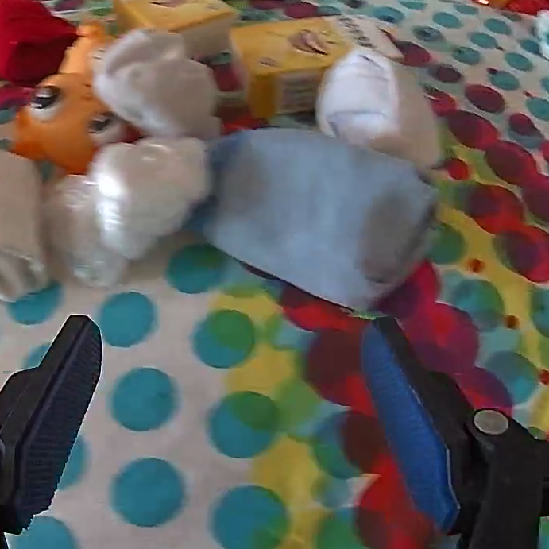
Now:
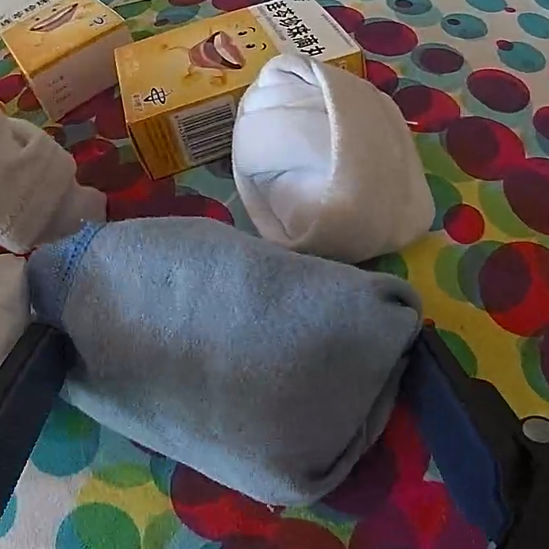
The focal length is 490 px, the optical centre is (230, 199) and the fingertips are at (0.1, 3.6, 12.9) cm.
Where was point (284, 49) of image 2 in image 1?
[352, 48]
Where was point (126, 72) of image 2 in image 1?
[243, 44]
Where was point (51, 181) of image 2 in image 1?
[205, 100]
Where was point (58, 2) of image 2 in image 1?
out of view
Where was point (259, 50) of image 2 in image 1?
[337, 45]
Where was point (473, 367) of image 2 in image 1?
[462, 244]
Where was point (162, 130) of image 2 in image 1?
[271, 84]
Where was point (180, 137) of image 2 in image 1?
[280, 91]
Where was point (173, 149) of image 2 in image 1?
[274, 99]
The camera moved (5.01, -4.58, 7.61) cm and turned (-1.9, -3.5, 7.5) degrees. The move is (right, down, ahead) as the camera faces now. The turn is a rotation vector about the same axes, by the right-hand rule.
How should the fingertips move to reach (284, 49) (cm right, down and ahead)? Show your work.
In image 1: (352, 48)
Lens distortion: too large to triangulate
Estimated depth ≈ 16.6 cm
Right of the camera ≈ 1.9 cm
Down from the camera ≈ -5.3 cm
Offset = (right, down, depth) - fingertips = (1.9, -5.3, 16.6) - (0.1, 3.6, 12.9) = (1.8, -8.9, 3.7) cm
Would closing now pinch that exact spot? no
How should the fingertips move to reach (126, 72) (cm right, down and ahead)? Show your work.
In image 1: (243, 44)
Lens distortion: small
Without the rotation = (243, 44) rotated by (1.9, 3.5, -7.5) degrees = (252, 23)
Parallax in x = 252 - 126 = 126 px
Pixels from centre = 252 - 230 = 22 px
Depth = (focal length * move right - pixels from centre * move ahead) / parallax = (490 * 5.01 - 22 * 7.61) / 126 = (2454.9 - 167.42) / 126 = 2287.48 / 126 = 18.2 cm
Right of the camera ≈ -4.0 cm
Down from the camera ≈ -4.9 cm
Offset = (right, down, depth) - fingertips = (-4.0, -4.9, 18.2) - (0.1, 3.6, 12.9) = (-4.1, -8.5, 5.3) cm
Would closing now pinch that exact spot? no
